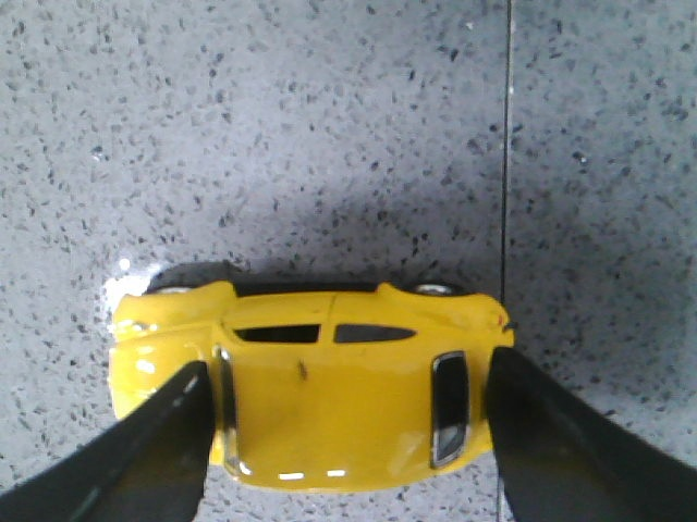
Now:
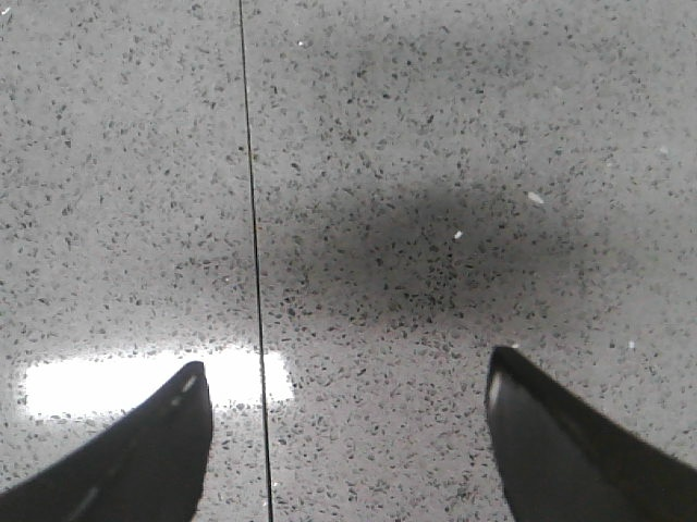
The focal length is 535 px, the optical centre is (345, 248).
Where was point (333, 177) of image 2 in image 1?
[644, 178]
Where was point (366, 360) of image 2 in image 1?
hidden
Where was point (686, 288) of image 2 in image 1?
out of view
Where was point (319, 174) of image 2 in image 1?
[621, 172]
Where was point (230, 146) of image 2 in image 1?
[477, 123]
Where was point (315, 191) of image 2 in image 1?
[610, 201]
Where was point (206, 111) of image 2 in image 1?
[443, 65]
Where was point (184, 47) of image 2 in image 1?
out of view
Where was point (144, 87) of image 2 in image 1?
[345, 24]
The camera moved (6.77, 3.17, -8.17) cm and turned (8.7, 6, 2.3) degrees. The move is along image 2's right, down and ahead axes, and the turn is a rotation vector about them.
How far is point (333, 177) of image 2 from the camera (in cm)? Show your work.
Same point in image 1: (644, 178)
Lens distortion: small
Corrected for the turn = (644, 178) rotated by (-8.7, -6, -2.3) degrees = (571, 251)
Disparity in x = 571 − 333 = 238 px
Pixels from centre = 571 − 345 = 226 px
Depth = (focal length × move right − pixels from centre × move ahead) ÷ disparity = (535 × 6.77 − 226 × (-8.17)) ÷ 238 = (3621.95 − (-1846.42)) ÷ 238 = 5468.37 ÷ 238 = 23.0 cm
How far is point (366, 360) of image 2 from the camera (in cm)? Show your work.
Same point in image 1: hidden, so can't triangulate
Depth ≈ 23.4 cm
